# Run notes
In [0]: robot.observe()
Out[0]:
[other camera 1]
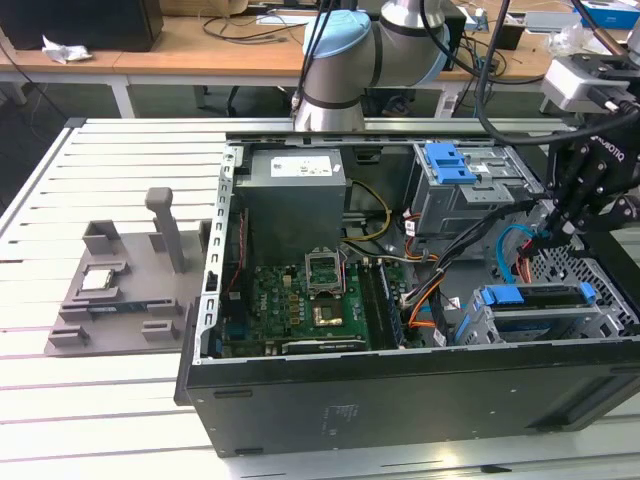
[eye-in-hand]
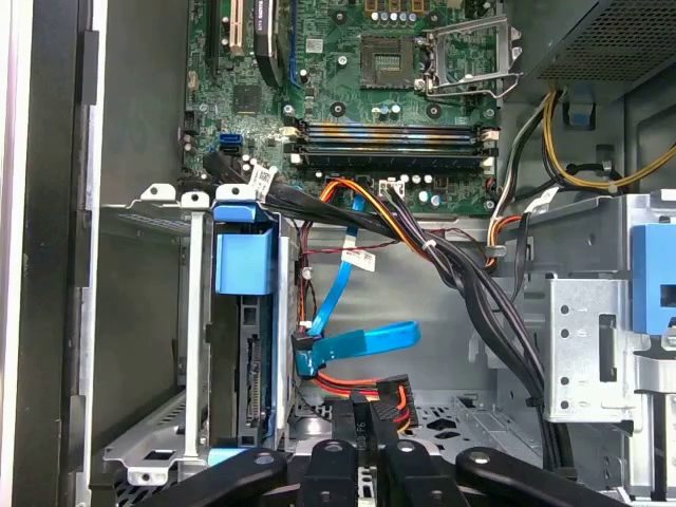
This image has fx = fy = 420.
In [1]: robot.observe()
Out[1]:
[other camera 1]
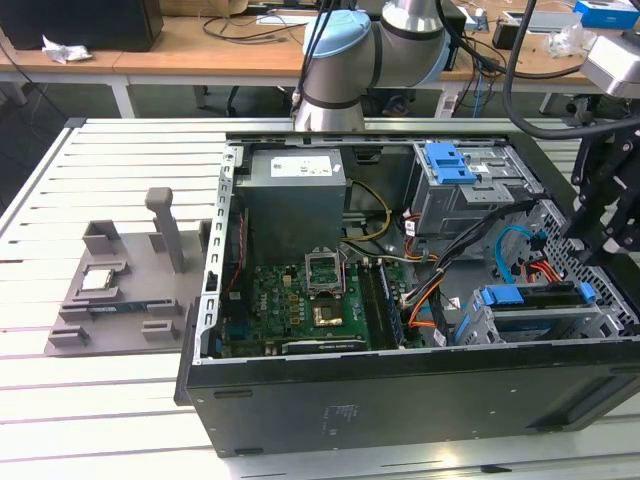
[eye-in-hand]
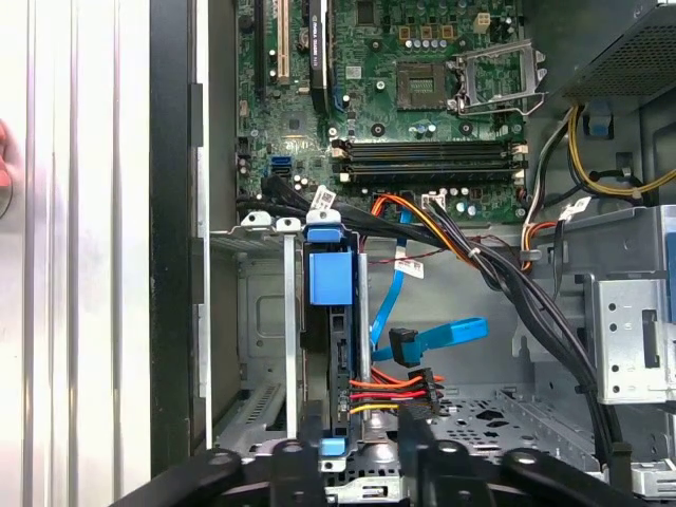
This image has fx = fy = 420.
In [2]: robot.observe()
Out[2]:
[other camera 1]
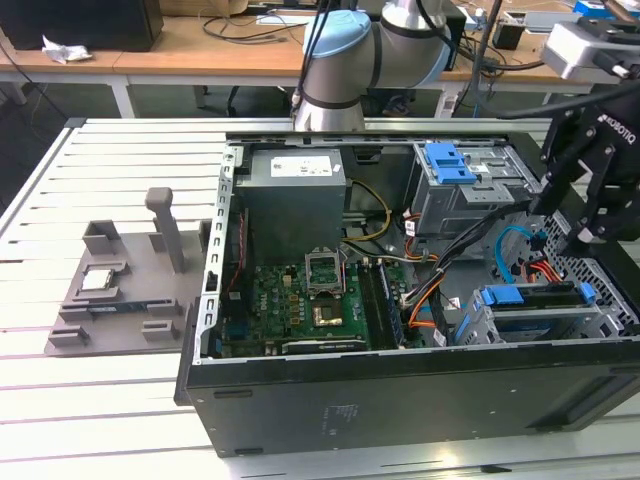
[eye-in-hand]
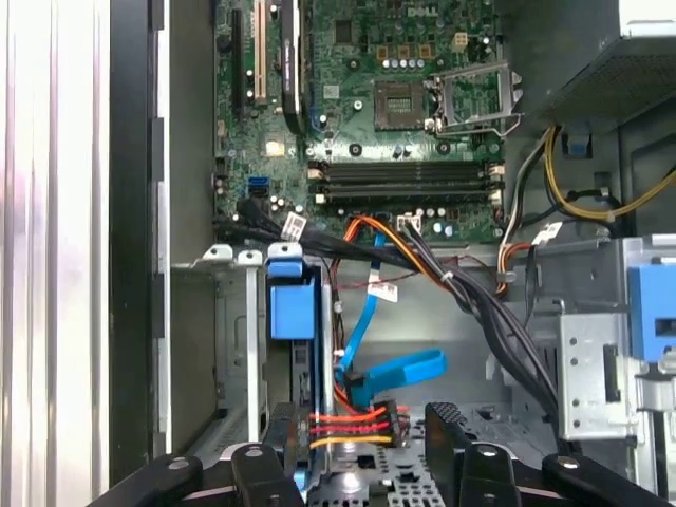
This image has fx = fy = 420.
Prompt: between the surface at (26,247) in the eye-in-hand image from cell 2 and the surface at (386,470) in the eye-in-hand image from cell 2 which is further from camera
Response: That would be the surface at (26,247) in the eye-in-hand image from cell 2.

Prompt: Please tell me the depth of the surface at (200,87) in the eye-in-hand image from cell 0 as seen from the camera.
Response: About 32.7 centimetres.

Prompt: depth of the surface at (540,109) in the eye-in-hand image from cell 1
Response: The depth is 34.8 centimetres.

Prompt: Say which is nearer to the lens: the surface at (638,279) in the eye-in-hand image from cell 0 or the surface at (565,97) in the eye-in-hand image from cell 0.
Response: It looks like the surface at (638,279) in the eye-in-hand image from cell 0 is nearer.

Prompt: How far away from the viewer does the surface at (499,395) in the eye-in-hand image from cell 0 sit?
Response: Its depth is about 32.0 centimetres.

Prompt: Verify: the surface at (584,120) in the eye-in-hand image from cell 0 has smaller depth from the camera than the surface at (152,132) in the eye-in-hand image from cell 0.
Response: No.

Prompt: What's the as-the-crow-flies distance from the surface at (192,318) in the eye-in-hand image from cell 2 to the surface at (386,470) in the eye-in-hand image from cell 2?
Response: Straight line: 16.5 centimetres.

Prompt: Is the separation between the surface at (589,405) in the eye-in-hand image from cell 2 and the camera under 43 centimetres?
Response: Yes.

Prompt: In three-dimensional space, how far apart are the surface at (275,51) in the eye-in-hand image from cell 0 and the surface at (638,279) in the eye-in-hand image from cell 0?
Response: 23.9 centimetres or so.

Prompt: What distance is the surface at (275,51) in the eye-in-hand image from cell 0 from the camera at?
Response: Approximately 27.0 centimetres.

